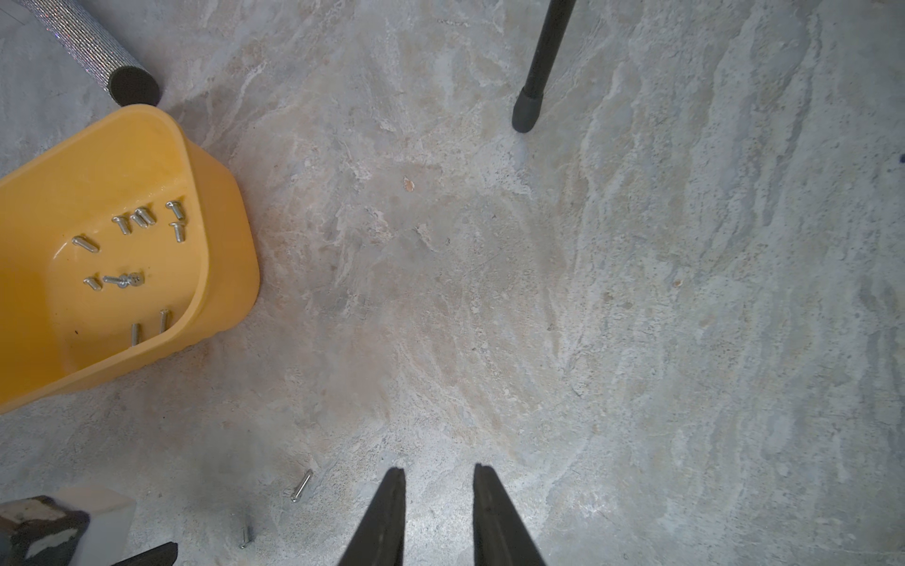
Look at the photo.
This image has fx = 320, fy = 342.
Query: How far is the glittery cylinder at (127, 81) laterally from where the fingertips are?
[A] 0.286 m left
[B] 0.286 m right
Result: [A]
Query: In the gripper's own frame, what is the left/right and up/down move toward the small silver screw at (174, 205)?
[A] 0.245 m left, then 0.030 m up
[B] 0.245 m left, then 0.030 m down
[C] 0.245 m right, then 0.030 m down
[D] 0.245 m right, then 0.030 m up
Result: [A]
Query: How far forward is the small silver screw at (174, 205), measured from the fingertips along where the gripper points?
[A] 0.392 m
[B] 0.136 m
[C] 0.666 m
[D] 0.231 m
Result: [D]
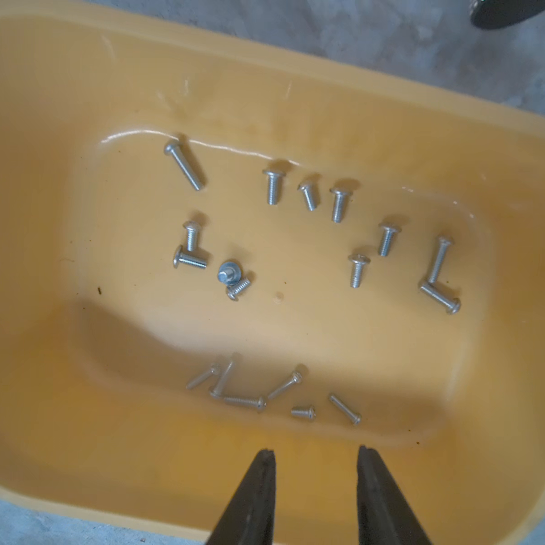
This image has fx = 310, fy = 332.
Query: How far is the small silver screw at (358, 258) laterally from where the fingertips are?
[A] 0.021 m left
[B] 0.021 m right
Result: [B]
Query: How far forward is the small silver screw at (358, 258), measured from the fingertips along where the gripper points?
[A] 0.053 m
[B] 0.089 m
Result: [B]
